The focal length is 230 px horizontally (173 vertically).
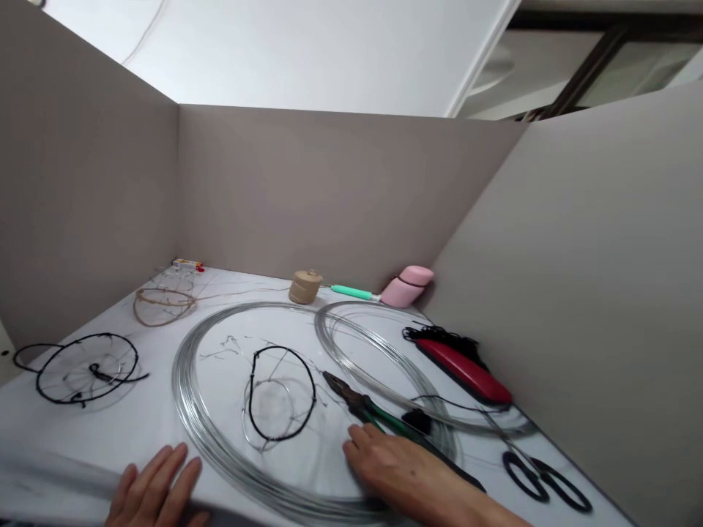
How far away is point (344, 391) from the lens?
419 mm

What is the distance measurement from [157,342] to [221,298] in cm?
23.0

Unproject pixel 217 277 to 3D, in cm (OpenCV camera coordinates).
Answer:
(-40.2, 6.5, 66.1)

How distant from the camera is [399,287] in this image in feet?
2.649

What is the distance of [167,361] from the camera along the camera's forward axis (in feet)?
1.031

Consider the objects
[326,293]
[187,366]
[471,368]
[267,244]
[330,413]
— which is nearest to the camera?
[187,366]

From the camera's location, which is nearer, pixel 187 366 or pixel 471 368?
pixel 187 366

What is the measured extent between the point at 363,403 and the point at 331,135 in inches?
70.14

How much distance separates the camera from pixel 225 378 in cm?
34.8

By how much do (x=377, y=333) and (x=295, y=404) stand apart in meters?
0.317

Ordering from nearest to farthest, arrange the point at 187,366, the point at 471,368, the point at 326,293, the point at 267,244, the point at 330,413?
the point at 187,366, the point at 330,413, the point at 471,368, the point at 326,293, the point at 267,244

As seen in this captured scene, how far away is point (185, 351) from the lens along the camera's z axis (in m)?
0.349

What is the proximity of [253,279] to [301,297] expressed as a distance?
18.9 centimetres

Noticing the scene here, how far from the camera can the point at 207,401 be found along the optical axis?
297 millimetres

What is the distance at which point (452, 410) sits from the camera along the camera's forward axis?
19.57 inches

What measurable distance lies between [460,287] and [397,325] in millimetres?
193

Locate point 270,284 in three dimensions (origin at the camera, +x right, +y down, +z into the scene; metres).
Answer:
(-0.240, 0.091, 0.728)

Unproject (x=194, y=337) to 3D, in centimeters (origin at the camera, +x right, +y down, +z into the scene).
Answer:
(-28.8, 20.1, 38.8)

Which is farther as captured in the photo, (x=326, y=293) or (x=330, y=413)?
(x=326, y=293)

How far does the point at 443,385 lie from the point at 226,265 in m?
0.766

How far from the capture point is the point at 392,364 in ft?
1.803

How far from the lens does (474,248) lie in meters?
0.759
